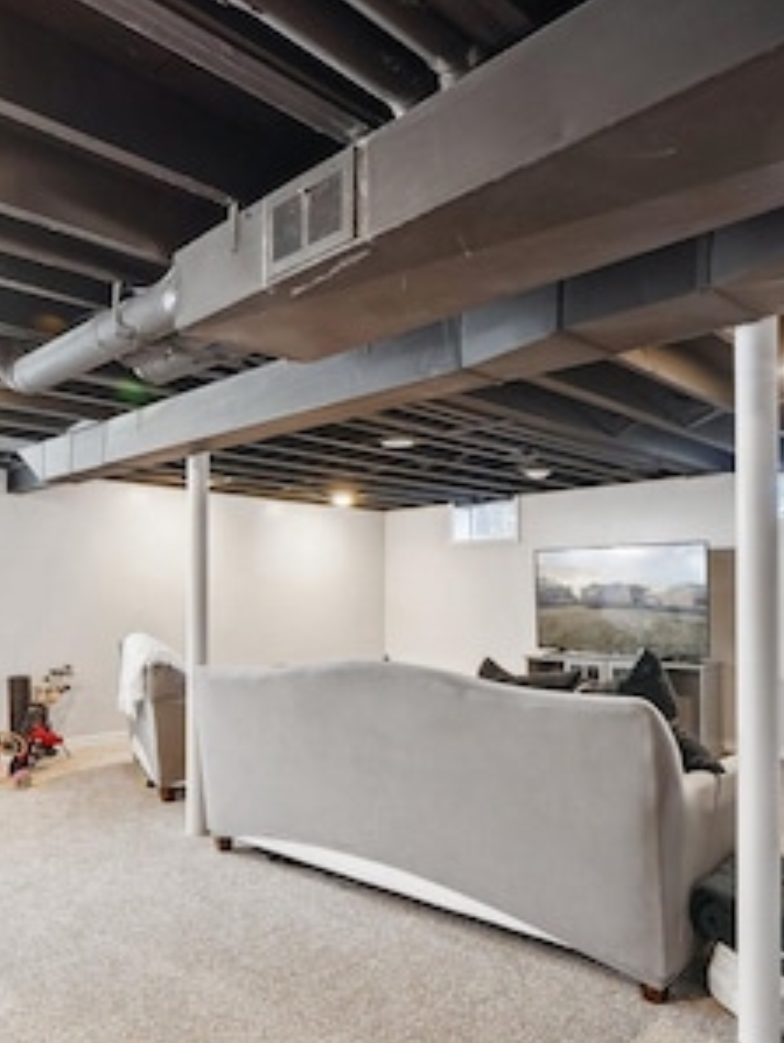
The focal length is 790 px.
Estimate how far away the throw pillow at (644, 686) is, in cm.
314.3
